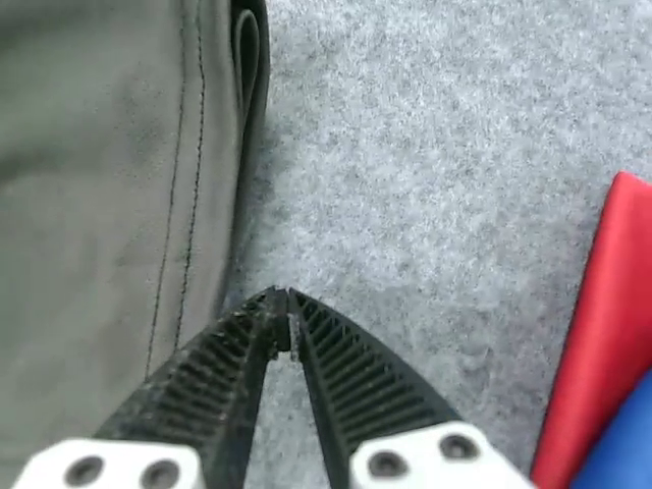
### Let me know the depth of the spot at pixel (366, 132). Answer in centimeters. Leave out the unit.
16.7

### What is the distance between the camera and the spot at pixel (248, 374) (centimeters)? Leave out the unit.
9.9

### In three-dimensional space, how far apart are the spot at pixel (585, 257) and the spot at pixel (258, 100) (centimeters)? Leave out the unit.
13.3

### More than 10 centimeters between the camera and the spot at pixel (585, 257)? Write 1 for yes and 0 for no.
1

